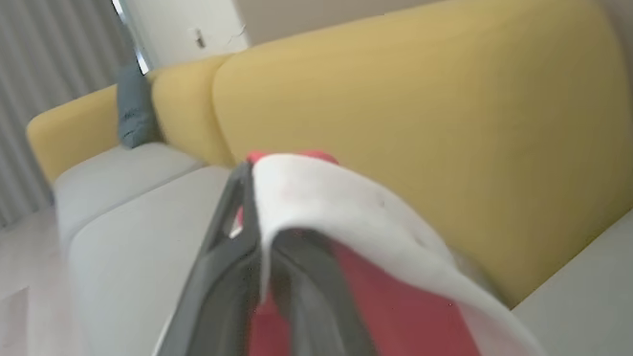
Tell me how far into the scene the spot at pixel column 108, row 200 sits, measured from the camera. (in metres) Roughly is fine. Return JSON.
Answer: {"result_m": 1.6}
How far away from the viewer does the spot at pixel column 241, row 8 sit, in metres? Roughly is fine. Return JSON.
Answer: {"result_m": 1.8}
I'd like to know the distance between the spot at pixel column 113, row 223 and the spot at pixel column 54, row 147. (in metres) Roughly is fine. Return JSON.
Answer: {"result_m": 1.5}
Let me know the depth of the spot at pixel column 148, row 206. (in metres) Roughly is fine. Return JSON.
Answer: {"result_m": 1.3}
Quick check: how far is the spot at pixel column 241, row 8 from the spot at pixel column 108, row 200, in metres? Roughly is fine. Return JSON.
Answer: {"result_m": 0.9}
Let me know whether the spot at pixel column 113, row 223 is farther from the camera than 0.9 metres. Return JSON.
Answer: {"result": true}
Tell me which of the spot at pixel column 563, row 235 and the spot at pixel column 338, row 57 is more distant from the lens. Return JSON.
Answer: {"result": "spot at pixel column 338, row 57"}
